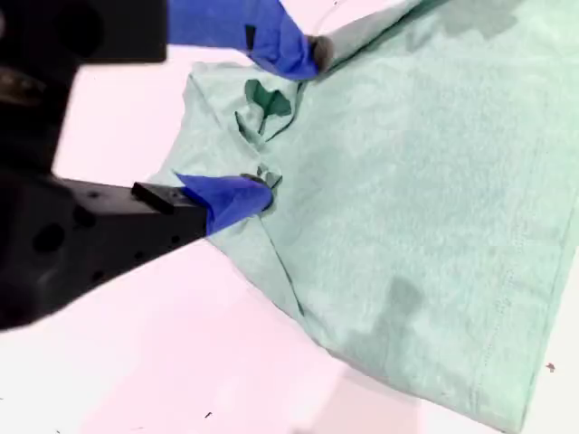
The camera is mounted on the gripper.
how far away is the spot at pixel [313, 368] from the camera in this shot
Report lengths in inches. ~6.8in
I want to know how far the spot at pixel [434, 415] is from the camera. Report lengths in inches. ~5.4in
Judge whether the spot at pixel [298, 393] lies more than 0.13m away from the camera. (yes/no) Yes
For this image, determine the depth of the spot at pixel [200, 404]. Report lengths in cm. ~20.9cm
